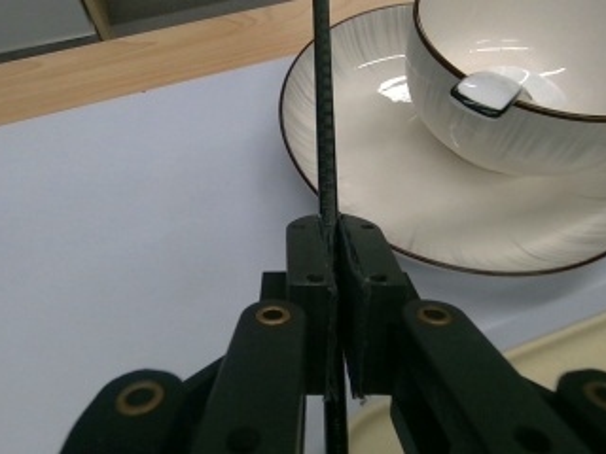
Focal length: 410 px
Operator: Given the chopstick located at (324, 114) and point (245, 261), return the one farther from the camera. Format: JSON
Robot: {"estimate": "point (245, 261)"}
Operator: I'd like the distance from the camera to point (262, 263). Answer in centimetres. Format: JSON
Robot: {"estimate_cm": 19.3}
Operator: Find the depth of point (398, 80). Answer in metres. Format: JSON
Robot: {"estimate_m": 0.244}
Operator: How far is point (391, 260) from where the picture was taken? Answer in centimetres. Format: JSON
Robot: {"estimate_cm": 8.7}
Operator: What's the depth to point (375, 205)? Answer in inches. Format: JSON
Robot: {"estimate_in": 7.9}
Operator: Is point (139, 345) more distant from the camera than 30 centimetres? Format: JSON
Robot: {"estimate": false}
